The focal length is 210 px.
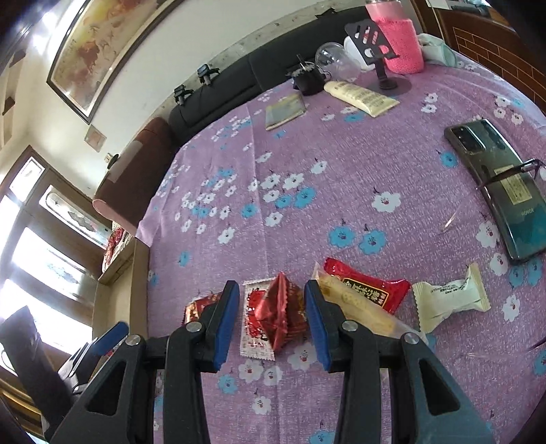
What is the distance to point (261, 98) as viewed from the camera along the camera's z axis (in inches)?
18.78

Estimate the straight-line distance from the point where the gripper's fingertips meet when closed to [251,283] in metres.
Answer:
0.068

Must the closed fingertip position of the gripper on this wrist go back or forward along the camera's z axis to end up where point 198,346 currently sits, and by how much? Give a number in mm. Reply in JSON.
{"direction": "back", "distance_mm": 59}

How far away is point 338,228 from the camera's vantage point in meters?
0.181

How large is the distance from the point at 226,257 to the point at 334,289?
0.490 ft

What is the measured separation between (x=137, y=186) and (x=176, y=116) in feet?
2.047

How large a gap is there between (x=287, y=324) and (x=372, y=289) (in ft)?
0.193

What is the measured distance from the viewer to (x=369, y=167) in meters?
0.192

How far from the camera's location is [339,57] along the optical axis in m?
0.291

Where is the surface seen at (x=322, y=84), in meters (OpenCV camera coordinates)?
(0.101, -0.293, 0.337)

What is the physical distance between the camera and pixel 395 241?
0.145 meters

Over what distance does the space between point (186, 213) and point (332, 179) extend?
0.853 feet

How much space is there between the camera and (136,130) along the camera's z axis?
161.9 centimetres

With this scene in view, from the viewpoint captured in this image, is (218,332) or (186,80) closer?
(218,332)

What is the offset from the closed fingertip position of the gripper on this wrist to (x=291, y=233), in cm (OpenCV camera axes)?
(1.8, -3.5, 7.8)

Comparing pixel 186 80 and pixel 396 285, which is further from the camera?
pixel 186 80

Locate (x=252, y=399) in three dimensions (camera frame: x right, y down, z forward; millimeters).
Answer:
(-17, 142, 135)

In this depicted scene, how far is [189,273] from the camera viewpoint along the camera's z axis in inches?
10.47

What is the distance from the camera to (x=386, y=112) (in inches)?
8.44

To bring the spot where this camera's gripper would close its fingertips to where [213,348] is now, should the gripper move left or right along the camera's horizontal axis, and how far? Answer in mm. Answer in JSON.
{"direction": "left", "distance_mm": 24}

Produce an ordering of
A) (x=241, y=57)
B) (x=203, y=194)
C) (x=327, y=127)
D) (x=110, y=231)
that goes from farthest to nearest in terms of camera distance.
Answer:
1. (x=110, y=231)
2. (x=241, y=57)
3. (x=203, y=194)
4. (x=327, y=127)

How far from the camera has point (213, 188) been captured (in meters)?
0.344

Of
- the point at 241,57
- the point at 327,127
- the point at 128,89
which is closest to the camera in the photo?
the point at 327,127

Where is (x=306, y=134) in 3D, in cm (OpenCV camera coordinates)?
(5.0, -14.1, 28.0)

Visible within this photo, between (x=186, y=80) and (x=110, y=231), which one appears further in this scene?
(x=110, y=231)

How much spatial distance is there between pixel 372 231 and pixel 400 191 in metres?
0.048

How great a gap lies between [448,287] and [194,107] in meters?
1.631
